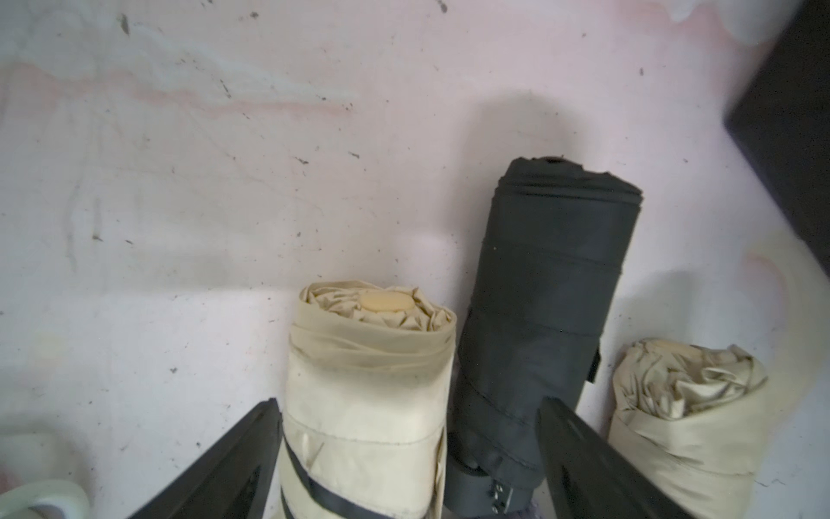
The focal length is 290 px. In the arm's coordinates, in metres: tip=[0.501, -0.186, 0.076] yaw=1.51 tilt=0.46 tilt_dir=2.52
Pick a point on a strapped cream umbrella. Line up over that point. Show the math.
Strapped cream umbrella: at (368, 405)
Where the gripper would land: (406, 409)
Error right in the picture ~ -0.013 m
Error up in the picture ~ 0.004 m
Picture right, in the arm's axes = (cos(yaw), sin(yaw)) = (cos(1.51), sin(1.51)) = (0.061, 0.998)
Picture up, in the arm's axes = (-sin(yaw), cos(yaw)) = (-0.998, 0.061)
Move = error right * picture right + error up * picture up = -0.013 * (0.061, 0.998) + 0.004 * (-0.998, 0.061) = (-0.005, -0.013) m
Target = tip + move = (0.501, -0.186) + (-0.005, -0.013) = (0.496, -0.199) m
Distance to move = sqrt((-0.005)**2 + (-0.013)**2) = 0.014 m
Lined up before moving (within 0.02 m)? 0.014 < 0.02, so yes
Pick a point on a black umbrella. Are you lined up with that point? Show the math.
Black umbrella: at (547, 292)
Where the gripper would land: (406, 409)
Error right in the picture ~ 0.056 m
Error up in the picture ~ 0.034 m
Picture right, in the arm's axes = (cos(yaw), sin(yaw)) = (cos(1.51), sin(1.51)) = (0.061, 0.998)
Picture up, in the arm's axes = (-sin(yaw), cos(yaw)) = (-0.998, 0.061)
Move = error right * picture right + error up * picture up = 0.056 * (0.061, 0.998) + 0.034 * (-0.998, 0.061) = (-0.031, 0.058) m
Target = tip + move = (0.501, -0.186) + (-0.031, 0.058) = (0.470, -0.128) m
Distance to move = sqrt((-0.031)**2 + 0.058**2) = 0.066 m
Lined up (within 0.02 m)? 0.066 >= 0.02, so no
